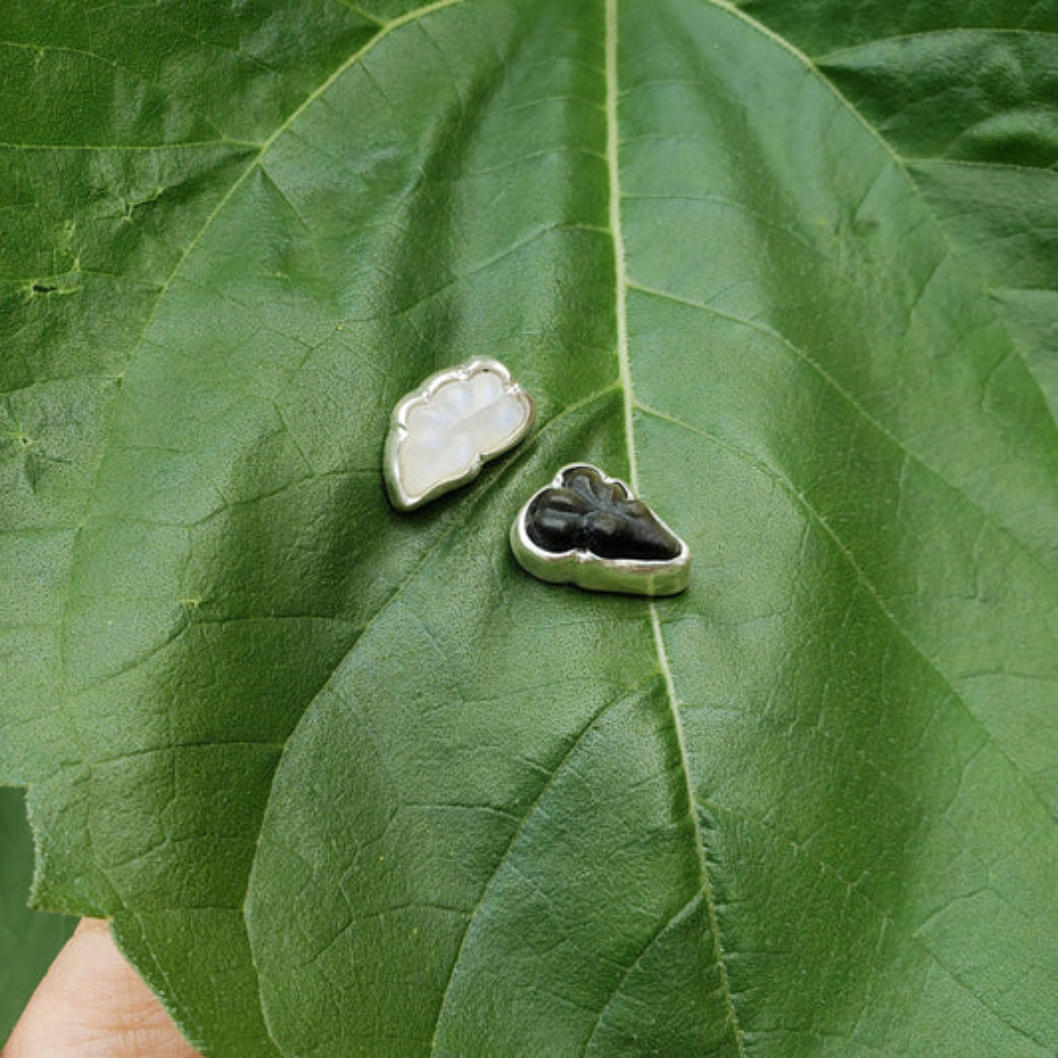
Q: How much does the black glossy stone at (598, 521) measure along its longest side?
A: About 1.3 centimetres.
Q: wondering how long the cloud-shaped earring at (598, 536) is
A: Best guess, 1.5 centimetres.
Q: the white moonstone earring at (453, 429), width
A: I'd put it at 0.9 centimetres.
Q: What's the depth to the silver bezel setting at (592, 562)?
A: 16.4 centimetres or so.
